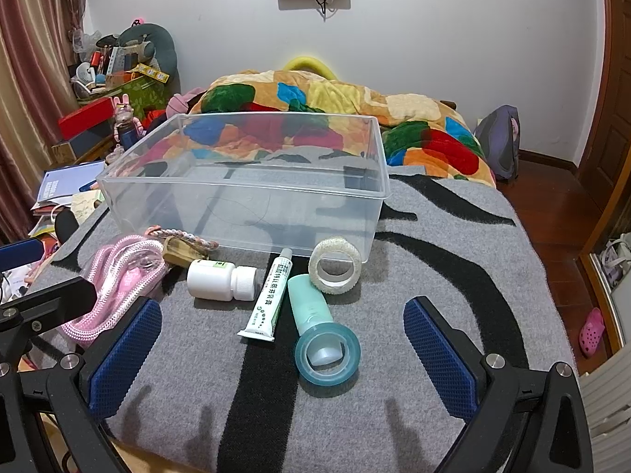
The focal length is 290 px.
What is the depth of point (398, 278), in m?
0.21
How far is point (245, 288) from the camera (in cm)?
19.6
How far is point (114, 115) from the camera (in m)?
1.05
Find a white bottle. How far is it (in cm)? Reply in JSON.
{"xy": [218, 281], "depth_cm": 19.6}
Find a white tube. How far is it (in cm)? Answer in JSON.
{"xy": [263, 320], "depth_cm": 18.3}
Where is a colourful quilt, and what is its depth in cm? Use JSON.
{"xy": [422, 132], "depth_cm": 65.7}
